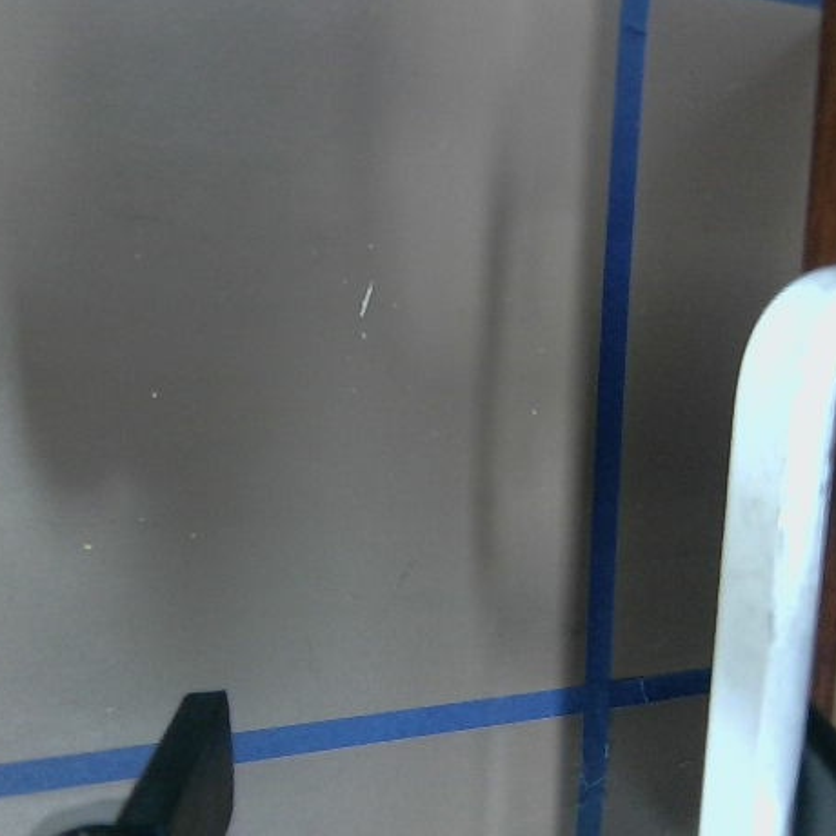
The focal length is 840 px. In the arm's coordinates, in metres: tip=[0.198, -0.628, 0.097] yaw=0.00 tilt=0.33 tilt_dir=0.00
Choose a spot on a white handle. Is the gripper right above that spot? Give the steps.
White handle: pixel (773, 566)
Going straight down, the gripper lands at: (349, 559)
Error right in the picture ≈ 0.038 m
Error up in the picture ≈ 0.032 m
Picture right, in the arm's axes = (cos(yaw), sin(yaw)) = (cos(0.00), sin(0.00)) = (1.000, 0.000)
Picture up, in the arm's axes = (-sin(yaw), cos(yaw)) = (0.000, 1.000)
Move = error right × picture right + error up × picture up = 0.038 × (1.000, 0.000) + 0.032 × (0.000, 1.000) = (0.038, 0.032) m
Goal = tip + move = (0.198, -0.628) + (0.038, 0.032) = (0.236, -0.596) m
Length of the move = √(0.038² + 0.032²) = 0.050 m
Lined up (within 0.02 m)? 0.050 ≥ 0.02, so no
